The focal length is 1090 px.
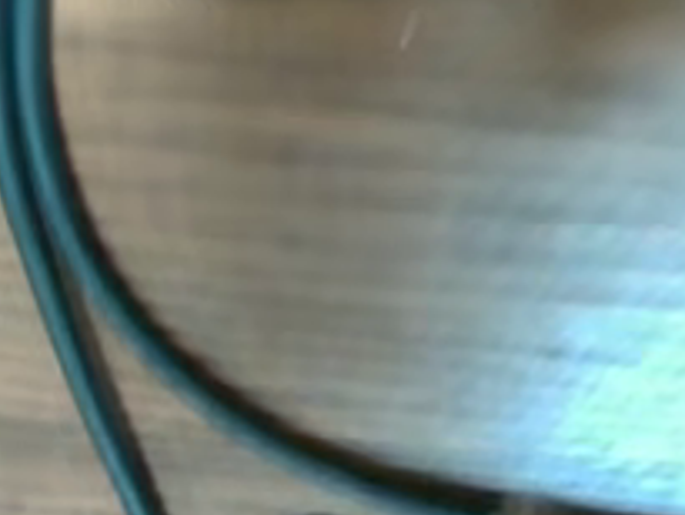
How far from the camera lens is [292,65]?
0.121 metres

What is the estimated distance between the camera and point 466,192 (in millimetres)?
124

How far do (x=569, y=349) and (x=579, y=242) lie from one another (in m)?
0.015

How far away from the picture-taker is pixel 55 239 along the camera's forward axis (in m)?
0.143

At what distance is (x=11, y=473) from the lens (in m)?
0.168

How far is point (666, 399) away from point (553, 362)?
0.015 m

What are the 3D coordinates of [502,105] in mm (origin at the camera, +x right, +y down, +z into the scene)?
(18, -17, 117)

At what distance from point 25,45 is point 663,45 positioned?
0.073 meters

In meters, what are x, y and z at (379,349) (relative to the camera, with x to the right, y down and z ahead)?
(0.005, 0.011, 0.139)

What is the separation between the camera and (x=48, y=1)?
0.126 m

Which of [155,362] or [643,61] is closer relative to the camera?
[643,61]

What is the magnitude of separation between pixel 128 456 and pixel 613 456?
0.223 ft

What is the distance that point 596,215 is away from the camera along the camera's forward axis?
0.397 ft

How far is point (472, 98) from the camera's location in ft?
0.387

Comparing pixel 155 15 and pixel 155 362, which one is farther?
pixel 155 362

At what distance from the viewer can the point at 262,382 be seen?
14.6 cm

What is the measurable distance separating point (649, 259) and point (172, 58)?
5.9cm

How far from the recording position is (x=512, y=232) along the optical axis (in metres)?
0.125

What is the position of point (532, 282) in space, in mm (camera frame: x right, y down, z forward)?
(23, 3, 128)

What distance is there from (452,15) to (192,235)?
4.5 centimetres
